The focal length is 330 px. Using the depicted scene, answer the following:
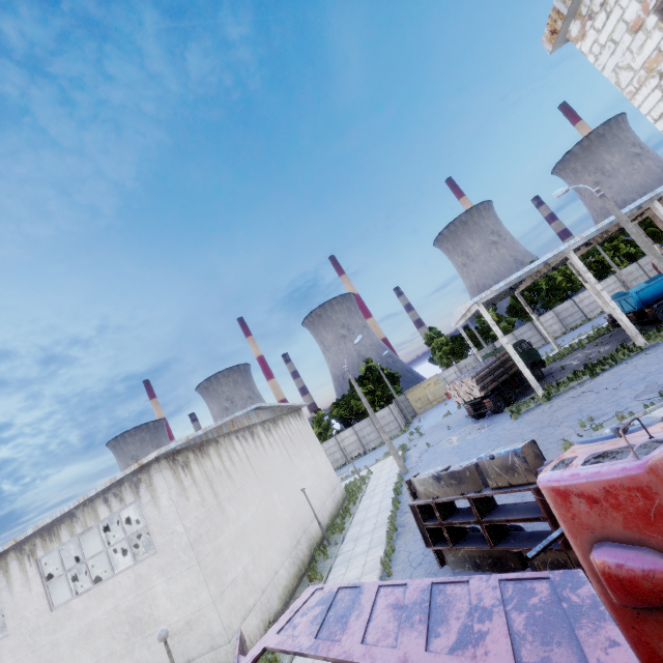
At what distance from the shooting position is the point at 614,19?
6.84 metres

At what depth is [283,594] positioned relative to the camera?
47.7 ft

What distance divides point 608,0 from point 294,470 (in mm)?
22952

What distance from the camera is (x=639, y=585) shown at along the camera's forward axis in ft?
15.1

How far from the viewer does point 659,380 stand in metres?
15.5

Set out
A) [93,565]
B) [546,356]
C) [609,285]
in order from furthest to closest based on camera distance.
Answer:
1. [93,565]
2. [609,285]
3. [546,356]

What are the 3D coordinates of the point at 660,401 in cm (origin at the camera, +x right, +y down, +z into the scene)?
(1345, 286, 1355)

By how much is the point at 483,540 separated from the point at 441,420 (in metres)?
27.4

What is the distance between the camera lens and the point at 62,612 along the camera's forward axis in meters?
12.9

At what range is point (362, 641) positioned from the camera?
15.2ft

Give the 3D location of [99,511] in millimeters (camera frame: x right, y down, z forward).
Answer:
(-9069, 7040, 12984)

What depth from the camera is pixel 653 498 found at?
4637 mm

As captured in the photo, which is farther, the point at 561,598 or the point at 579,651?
the point at 561,598

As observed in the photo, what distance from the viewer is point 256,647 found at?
596 cm

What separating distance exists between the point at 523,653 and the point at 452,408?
126 ft

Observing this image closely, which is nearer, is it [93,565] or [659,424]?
[659,424]

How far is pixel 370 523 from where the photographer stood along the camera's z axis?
60.2 feet

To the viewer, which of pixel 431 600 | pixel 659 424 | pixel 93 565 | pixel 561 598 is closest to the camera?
pixel 561 598

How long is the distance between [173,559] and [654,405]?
19320 mm

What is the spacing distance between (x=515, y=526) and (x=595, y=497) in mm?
5907

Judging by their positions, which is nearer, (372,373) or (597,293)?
(597,293)

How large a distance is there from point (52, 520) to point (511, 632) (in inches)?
657

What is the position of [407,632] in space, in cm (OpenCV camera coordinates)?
(99, 391, 430)
